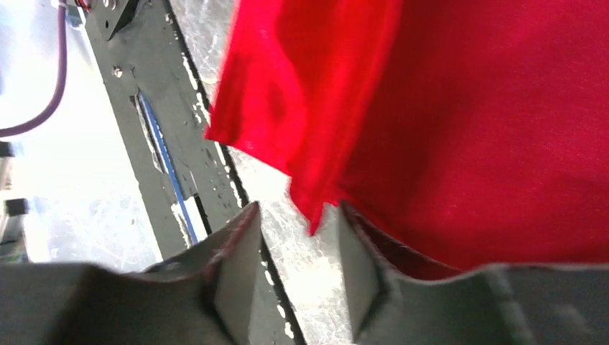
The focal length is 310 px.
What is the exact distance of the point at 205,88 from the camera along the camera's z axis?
0.21 meters

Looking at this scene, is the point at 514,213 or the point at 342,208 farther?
the point at 342,208

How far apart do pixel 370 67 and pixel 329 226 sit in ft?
0.26

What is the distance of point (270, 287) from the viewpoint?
192 millimetres

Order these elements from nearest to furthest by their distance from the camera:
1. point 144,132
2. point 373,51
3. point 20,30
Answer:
point 373,51 → point 144,132 → point 20,30

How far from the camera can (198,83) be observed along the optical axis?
212mm

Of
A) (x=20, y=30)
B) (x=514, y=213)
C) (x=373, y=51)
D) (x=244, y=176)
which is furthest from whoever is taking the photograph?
(x=20, y=30)

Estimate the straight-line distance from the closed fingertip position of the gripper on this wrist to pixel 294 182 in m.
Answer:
0.02

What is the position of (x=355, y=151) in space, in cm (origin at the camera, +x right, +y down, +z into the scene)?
(2.4, -1.0, 14.2)

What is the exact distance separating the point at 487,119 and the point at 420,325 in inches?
3.30

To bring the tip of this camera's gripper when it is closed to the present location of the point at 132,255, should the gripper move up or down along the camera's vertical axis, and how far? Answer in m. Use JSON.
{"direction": "down", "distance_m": 0.062}

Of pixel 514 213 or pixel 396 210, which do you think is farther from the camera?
pixel 396 210

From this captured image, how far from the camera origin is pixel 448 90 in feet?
0.38

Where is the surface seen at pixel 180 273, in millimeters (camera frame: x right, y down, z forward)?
(-26, 21, 67)

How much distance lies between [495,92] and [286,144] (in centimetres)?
9.7

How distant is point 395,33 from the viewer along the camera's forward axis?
0.404ft

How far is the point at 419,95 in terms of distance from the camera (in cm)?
12.2

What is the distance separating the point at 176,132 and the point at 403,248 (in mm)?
196

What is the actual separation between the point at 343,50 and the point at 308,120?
36mm

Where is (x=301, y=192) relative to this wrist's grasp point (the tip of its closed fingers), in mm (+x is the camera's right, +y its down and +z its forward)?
(1, -7, 15)

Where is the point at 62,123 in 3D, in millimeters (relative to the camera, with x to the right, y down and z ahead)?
(-295, -61, 377)

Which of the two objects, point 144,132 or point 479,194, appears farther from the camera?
point 144,132

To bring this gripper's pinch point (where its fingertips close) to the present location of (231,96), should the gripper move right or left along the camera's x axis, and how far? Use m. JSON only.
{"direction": "left", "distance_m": 0.041}

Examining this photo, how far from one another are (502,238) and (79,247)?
45.6 cm

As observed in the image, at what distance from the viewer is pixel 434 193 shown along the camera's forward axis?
0.12m

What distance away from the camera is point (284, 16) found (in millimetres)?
155

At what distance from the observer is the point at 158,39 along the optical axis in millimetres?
232
